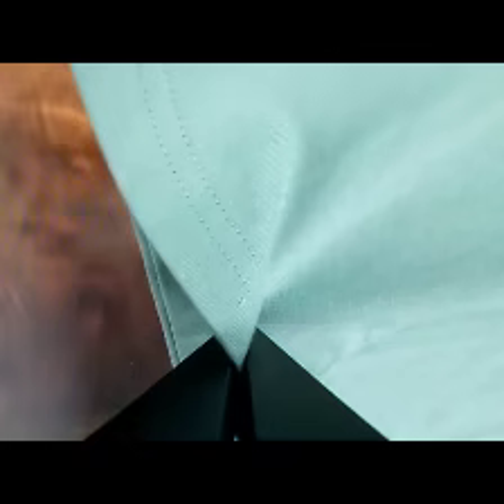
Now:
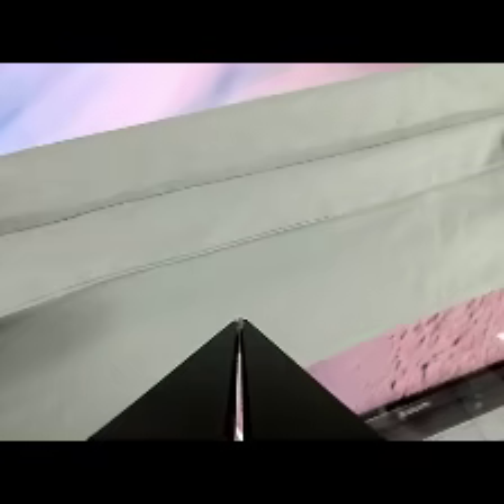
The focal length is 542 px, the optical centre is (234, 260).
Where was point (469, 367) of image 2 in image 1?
out of view
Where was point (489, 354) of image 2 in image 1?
out of view
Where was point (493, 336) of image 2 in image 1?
out of view
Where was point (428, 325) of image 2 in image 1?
out of view
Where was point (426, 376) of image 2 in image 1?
out of view
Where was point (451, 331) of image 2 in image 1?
out of view
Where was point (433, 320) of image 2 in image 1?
out of view
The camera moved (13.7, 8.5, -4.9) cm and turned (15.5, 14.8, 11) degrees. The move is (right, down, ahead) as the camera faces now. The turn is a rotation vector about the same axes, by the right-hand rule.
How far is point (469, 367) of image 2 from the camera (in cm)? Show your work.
In image 1: out of view, so can't triangulate
Depth by eye: about 42.3 cm
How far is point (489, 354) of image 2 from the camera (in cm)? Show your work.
In image 1: out of view, so can't triangulate
Depth by eye: about 42.6 cm
